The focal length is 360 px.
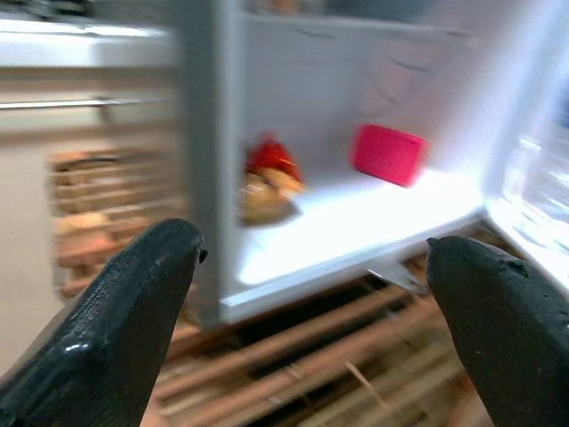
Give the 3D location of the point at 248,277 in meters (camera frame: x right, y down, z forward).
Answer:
(-0.029, 0.058, 0.304)

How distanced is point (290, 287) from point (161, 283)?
24.7 cm

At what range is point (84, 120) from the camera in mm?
577

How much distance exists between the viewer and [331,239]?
0.357 metres

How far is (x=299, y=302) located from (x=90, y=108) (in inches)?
18.35

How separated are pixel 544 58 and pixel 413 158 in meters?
0.166

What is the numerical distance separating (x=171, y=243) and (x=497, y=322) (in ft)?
0.240

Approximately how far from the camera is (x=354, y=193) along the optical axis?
44.5cm

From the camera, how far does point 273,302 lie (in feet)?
1.022

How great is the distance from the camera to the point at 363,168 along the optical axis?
508 mm

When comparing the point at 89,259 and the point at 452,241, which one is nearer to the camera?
the point at 452,241

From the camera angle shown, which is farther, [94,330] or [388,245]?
[388,245]

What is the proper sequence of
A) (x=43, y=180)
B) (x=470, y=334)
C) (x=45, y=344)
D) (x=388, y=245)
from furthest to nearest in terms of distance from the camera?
1. (x=43, y=180)
2. (x=388, y=245)
3. (x=470, y=334)
4. (x=45, y=344)

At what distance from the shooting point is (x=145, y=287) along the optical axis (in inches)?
2.70

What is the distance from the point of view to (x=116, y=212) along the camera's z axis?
1.414 ft

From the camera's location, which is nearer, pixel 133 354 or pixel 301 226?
pixel 133 354

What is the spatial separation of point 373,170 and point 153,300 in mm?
459

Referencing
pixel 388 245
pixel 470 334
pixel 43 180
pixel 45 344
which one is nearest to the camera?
pixel 45 344

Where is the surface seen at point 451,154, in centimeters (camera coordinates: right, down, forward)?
(22.7, -7.3, 47.5)

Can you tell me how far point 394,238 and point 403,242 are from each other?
1.2cm

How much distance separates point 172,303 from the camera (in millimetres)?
84

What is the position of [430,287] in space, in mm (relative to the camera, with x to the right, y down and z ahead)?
(43, 23, 104)

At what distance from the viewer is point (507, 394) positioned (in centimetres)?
7.4
